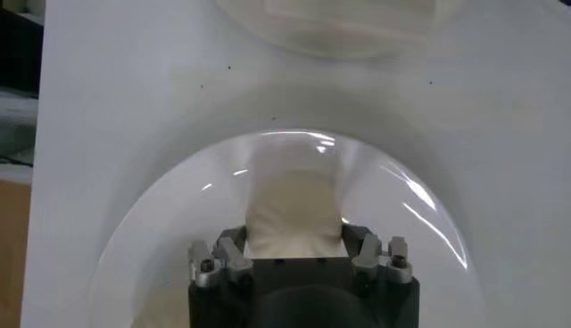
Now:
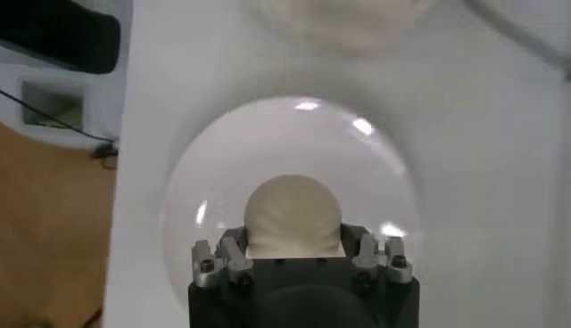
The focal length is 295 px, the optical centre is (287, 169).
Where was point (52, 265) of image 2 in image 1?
hidden
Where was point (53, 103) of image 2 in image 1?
[18, 136]
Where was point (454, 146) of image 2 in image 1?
[512, 179]
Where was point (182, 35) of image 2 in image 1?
[117, 47]
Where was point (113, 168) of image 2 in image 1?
hidden
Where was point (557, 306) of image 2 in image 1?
out of view
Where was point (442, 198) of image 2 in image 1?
[502, 254]
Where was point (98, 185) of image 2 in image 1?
hidden
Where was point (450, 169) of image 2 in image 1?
[509, 212]
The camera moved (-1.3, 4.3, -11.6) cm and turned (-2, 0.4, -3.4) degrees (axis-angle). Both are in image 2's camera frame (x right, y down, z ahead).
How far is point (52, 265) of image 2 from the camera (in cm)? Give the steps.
Match in image 1: hidden, so can't triangulate
Estimated depth ≈ 108.6 cm
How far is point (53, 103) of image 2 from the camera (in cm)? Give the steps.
Match in image 1: (18, 136)
Lens distortion: small
Corrected for the turn = (18, 136) rotated by (2, -0.4, 3.4) degrees = (15, 109)
Parallax in x = 15 − 53 = -38 px
Pixels from centre = 15 − 287 = -272 px
Depth = (focal length × move right − pixels from centre × move ahead) ÷ parallax = (295 × (-1.3) − (-272) × (-11.6)) ÷ (-38) = (-383.5 − 3155.2) ÷ (-38) = -3538.7 ÷ (-38) = 93.1 cm
